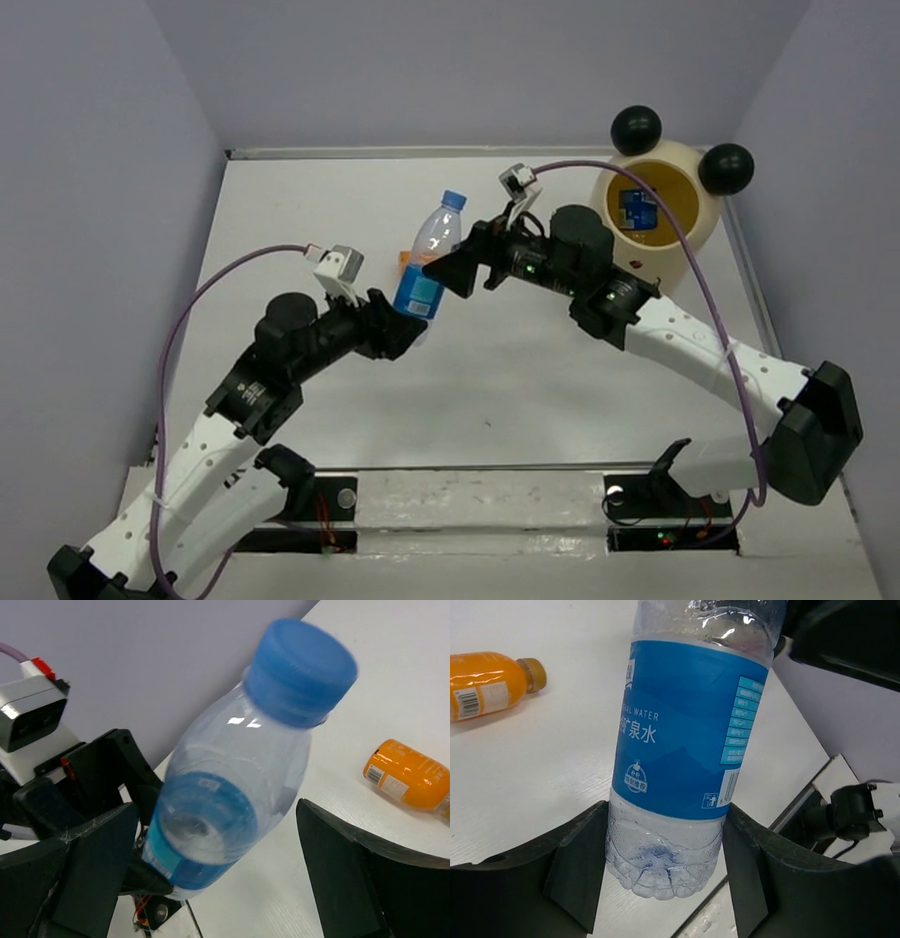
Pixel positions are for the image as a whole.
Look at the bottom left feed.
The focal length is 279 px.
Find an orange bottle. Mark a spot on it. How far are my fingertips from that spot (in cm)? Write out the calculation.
Where the fingertips would meet: pixel (216, 807), depth ≈ 14.9 cm
Orange bottle: pixel (411, 776), depth ≈ 32.3 cm
Forward = object depth - fingertip depth = 32.3 - 14.9 = 17.4 cm
Right of the fingertips ≈ 22.3 cm
Down from the fingertips ≈ -1.3 cm
Total distance = sqrt(forward^2 + right^2 + down^2) = sqrt(17.4^2 + 22.3^2 + (-1.3)^2) = 28.3 cm
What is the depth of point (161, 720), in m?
0.69
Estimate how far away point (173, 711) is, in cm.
69.1
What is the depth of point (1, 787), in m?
0.23
